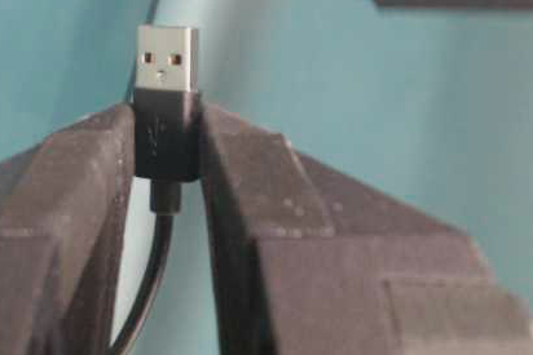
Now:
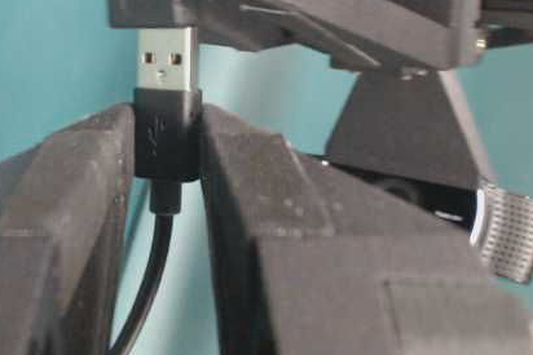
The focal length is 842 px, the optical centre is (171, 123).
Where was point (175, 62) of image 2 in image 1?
moved
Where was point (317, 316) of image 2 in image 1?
on the gripper
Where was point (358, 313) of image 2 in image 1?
on the gripper
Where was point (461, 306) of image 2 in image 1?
on the gripper
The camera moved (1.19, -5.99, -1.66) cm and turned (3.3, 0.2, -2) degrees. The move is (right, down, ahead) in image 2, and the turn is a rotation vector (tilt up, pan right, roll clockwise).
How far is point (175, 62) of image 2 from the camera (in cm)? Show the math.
Match in image 1: it moved, so can't triangulate
Depth by eye: about 15.5 cm
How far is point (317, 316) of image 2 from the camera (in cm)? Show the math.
Match in image 1: it moves with the camera, so can't triangulate
Depth by eye: about 7.0 cm
